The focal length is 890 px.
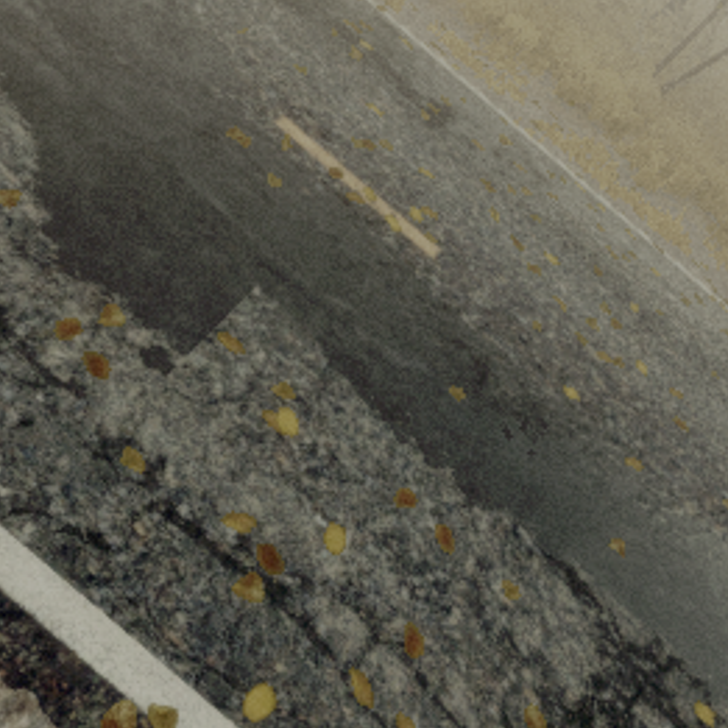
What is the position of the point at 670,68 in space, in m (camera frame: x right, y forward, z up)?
(6.06, 16.41, 5.81)

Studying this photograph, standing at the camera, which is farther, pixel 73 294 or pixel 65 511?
pixel 73 294

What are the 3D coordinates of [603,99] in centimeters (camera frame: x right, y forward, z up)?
(344, 1208, 380)

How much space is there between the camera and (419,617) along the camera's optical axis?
4506 millimetres

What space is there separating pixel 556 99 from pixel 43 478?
366 inches

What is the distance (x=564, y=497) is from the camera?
18.4ft

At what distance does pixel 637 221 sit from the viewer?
10.1 metres

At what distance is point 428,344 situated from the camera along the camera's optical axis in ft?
18.8

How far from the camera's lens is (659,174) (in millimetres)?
11813

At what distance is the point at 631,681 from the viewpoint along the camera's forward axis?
5.05 m

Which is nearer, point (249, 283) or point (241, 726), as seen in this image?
point (241, 726)

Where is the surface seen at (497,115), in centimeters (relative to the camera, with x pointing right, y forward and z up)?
(145, 921, 269)

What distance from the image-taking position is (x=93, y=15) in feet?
18.9

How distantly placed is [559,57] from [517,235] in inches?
231

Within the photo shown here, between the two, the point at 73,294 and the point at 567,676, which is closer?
the point at 73,294

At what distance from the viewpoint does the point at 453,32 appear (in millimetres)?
10079

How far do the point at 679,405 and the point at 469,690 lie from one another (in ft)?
11.9

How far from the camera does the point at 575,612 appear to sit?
5.11 metres

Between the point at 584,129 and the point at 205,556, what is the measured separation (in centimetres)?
884

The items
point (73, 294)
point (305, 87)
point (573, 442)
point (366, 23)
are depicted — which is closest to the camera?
point (73, 294)

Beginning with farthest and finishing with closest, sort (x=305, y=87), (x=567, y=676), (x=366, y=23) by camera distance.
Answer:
1. (x=366, y=23)
2. (x=305, y=87)
3. (x=567, y=676)

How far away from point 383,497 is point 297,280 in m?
1.39

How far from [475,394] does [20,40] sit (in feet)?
11.5
